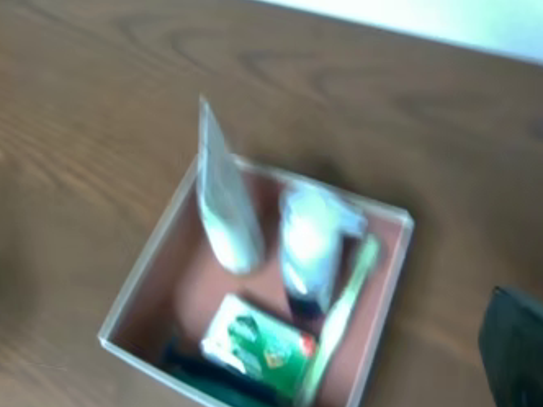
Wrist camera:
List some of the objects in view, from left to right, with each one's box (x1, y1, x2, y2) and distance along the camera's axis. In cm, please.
white plastic bottle: [198, 100, 265, 275], 40.4 cm
green and white packet: [200, 294, 317, 402], 45.0 cm

